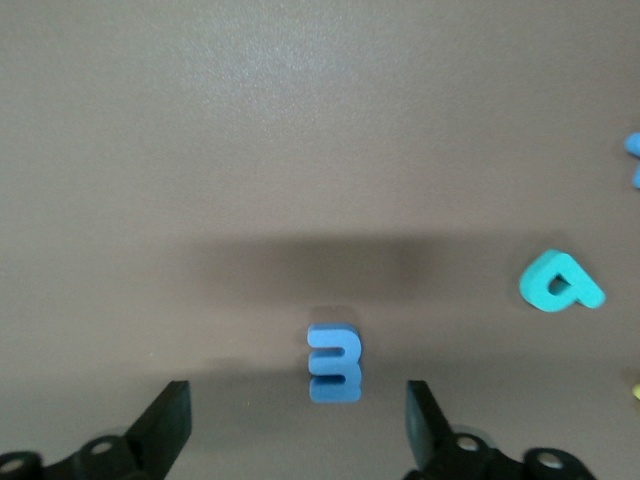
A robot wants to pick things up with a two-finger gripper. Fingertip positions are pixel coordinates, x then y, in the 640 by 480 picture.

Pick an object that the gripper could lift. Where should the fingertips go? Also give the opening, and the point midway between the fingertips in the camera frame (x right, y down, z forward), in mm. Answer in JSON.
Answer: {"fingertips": [[515, 324], [597, 253]], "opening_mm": 48, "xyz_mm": [106, 21, 175]}

